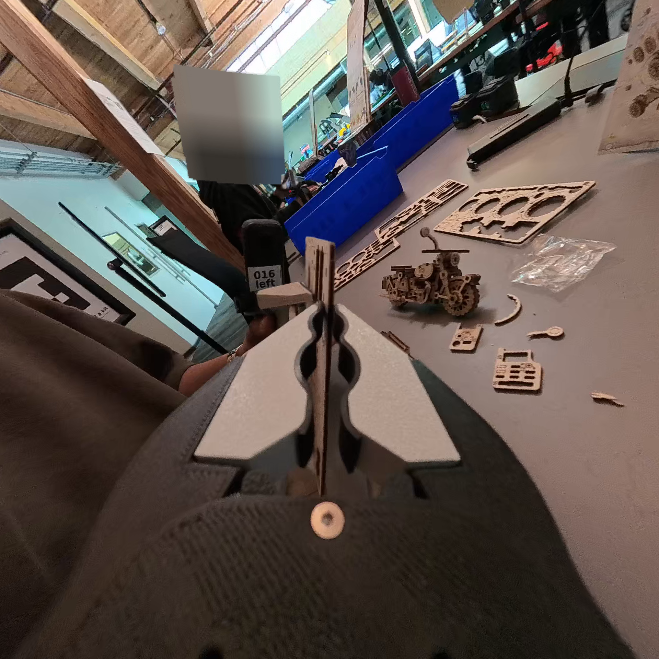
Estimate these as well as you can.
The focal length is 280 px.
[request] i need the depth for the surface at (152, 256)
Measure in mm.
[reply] 4758 mm
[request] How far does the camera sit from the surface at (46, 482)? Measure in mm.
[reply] 210 mm
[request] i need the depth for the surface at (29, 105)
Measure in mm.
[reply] 3243 mm
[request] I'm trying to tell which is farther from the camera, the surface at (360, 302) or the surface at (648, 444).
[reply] The surface at (360, 302)
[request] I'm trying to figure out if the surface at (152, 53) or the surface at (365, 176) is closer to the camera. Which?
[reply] The surface at (365, 176)
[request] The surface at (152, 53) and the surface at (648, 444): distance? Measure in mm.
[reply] 6593 mm
